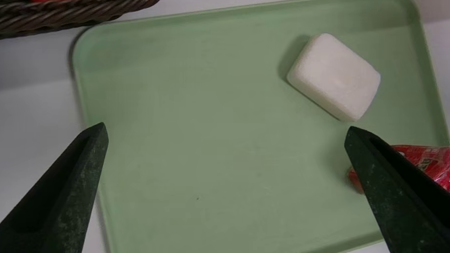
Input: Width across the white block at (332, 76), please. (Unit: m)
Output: 0.088 m
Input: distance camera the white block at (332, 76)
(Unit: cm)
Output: 32.0 cm
